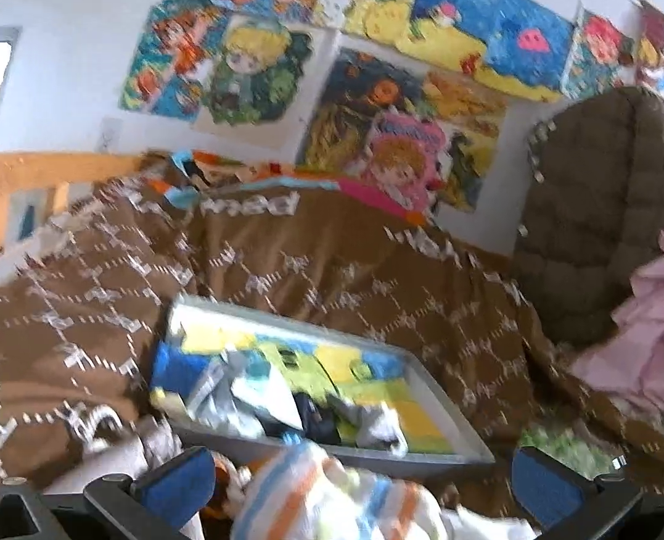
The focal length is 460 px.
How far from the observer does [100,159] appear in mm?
793

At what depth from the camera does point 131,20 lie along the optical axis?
1.11 meters

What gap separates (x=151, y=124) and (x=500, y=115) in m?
0.97

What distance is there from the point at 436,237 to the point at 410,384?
0.37 m

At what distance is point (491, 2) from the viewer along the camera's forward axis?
1.15m

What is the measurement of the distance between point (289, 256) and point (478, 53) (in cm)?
89.2

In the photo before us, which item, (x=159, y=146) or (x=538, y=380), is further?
(x=159, y=146)

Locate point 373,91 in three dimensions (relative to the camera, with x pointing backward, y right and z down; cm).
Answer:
(-119.1, 10.6, -48.9)

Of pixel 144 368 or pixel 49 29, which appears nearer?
pixel 144 368

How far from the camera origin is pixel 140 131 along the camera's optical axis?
1.18 meters

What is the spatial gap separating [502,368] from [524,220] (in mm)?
471

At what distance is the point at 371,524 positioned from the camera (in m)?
0.26

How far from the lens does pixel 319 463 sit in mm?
305

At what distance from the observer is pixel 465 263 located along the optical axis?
2.826 ft

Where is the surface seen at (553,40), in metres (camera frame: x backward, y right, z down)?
(-1.173, 0.651, -0.732)

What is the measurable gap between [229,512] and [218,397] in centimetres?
13.0

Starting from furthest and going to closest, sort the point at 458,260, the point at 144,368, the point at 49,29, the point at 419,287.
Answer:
the point at 49,29
the point at 458,260
the point at 419,287
the point at 144,368

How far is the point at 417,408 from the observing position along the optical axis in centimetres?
56.5

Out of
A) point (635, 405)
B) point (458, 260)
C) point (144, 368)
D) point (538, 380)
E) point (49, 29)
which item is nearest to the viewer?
point (144, 368)

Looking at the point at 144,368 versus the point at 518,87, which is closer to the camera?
the point at 144,368

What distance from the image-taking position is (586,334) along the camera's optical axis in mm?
823

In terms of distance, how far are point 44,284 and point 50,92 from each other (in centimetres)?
105.4

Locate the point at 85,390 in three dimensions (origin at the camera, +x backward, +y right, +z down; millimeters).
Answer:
(-292, -180, 80)
